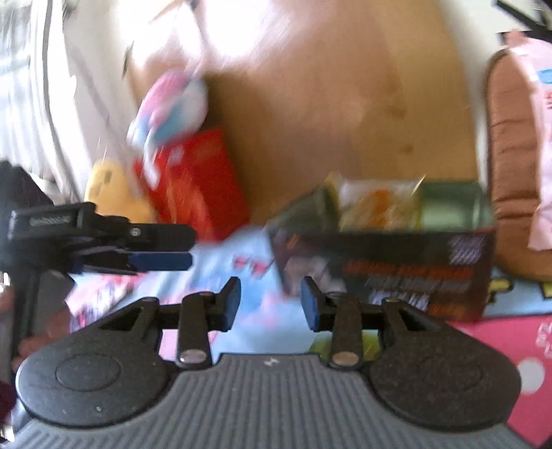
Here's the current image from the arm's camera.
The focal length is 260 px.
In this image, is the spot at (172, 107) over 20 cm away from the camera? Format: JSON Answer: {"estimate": true}
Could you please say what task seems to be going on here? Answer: Moving items into or out of a container.
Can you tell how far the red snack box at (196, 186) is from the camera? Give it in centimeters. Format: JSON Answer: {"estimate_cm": 41.1}
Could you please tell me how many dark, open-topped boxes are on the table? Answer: There is one dark, open-topped box.
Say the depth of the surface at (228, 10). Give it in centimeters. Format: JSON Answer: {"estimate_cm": 32.1}
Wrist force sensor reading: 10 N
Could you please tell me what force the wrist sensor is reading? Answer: 10 N
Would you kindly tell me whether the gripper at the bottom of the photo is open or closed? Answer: It is open.
